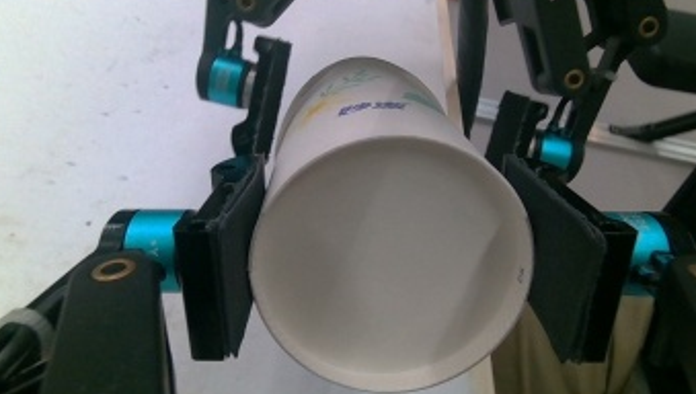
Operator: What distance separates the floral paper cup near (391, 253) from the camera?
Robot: Its depth is about 8.4 cm.
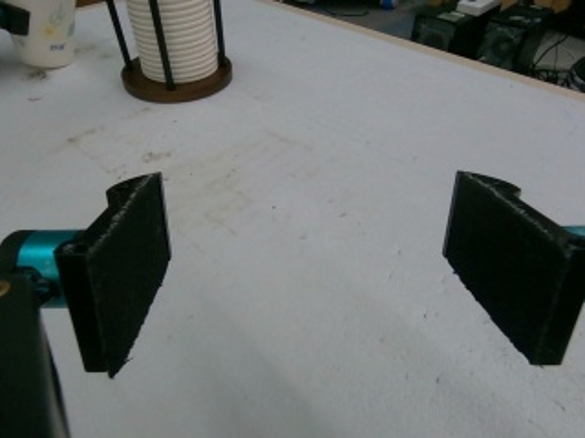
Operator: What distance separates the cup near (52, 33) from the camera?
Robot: Its depth is about 37.8 cm.
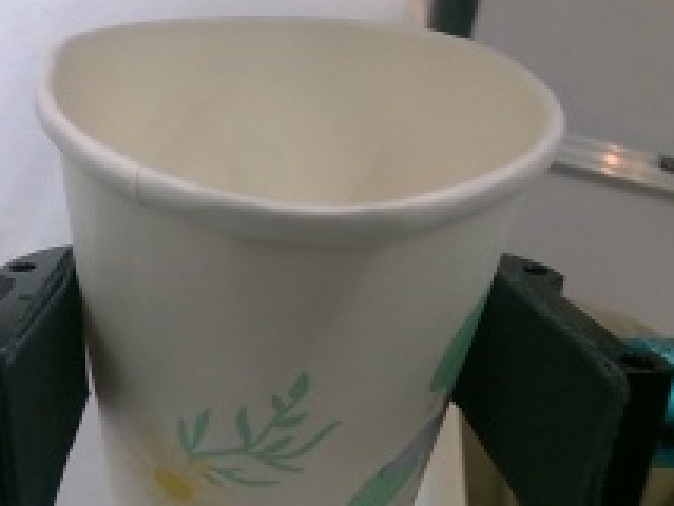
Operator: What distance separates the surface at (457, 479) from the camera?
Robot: Its depth is about 20.4 cm.
